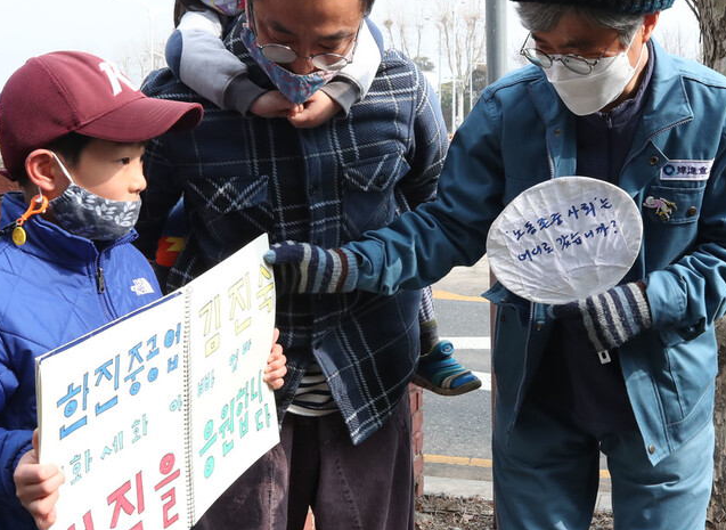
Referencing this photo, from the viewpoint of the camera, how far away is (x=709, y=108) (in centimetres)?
185

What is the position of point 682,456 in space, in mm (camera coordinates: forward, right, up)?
(1950, 643, -386)

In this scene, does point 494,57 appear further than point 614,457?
Yes

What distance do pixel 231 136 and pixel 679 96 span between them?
89 centimetres

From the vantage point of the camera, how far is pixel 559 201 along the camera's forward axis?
187 cm

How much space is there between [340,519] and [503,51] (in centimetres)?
216

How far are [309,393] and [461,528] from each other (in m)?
2.10

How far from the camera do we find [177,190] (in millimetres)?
2116

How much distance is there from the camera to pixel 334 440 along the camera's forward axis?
214cm

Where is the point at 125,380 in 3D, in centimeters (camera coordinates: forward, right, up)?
(160, -38, -19)

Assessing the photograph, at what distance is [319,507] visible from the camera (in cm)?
217

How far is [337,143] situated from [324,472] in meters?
0.72

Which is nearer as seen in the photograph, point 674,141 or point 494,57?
point 674,141

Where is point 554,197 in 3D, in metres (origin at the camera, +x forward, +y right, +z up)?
(1.87, 0.37, 0.13)

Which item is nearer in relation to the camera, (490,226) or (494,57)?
(490,226)

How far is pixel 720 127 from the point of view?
1837 millimetres

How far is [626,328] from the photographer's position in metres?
1.78

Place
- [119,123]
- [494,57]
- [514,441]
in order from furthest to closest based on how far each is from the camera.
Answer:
1. [494,57]
2. [514,441]
3. [119,123]

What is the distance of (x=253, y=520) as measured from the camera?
2.07 meters

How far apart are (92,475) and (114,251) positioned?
0.49 m

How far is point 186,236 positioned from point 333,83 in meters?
0.51

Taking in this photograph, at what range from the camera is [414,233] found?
6.58 ft

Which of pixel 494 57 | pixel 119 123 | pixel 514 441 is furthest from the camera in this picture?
pixel 494 57
